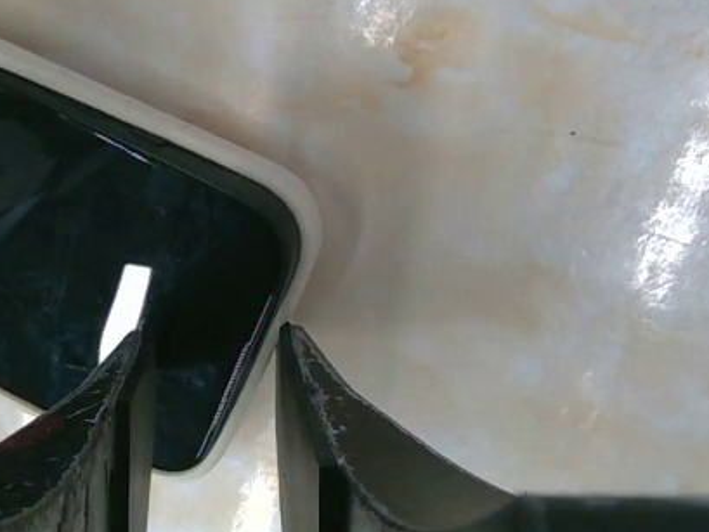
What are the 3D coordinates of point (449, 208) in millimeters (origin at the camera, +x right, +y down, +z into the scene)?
(17, -11, 143)

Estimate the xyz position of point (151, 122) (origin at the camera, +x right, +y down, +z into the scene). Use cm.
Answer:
(-3.9, -2.7, 13.8)

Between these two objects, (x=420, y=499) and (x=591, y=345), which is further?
(x=591, y=345)

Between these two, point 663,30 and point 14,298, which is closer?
point 663,30

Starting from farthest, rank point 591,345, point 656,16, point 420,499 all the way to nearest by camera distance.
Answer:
point 591,345 → point 656,16 → point 420,499

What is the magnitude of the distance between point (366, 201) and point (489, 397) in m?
0.046

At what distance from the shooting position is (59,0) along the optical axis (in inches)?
5.47

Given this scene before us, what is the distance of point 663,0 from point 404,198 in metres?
0.052

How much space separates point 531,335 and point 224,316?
58 millimetres

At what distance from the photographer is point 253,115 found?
0.465 feet

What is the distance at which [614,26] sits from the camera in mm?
128

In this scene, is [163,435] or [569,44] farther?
[163,435]

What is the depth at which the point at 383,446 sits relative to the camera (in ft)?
0.293

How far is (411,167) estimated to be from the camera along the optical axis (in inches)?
5.56

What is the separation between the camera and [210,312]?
143mm

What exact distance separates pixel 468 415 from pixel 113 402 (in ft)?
0.270

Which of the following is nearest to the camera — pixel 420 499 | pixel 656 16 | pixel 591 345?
pixel 420 499

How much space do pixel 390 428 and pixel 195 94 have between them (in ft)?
0.258

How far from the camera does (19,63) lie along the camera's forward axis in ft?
0.446

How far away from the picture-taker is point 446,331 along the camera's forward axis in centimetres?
15.2

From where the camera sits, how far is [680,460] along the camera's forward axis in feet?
0.506

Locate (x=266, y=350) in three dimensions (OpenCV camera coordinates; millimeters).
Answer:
(-18, 17, 149)

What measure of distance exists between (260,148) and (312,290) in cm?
3.1
